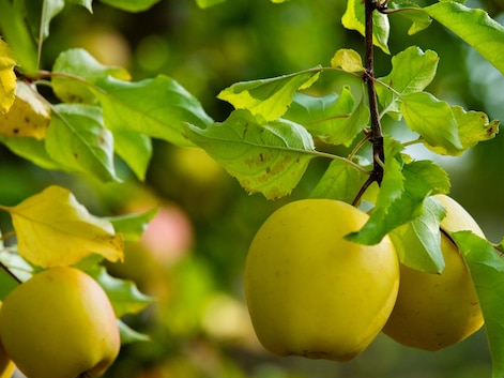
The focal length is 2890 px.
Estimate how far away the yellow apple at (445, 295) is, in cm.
137.3
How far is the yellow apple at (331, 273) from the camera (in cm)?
133.5
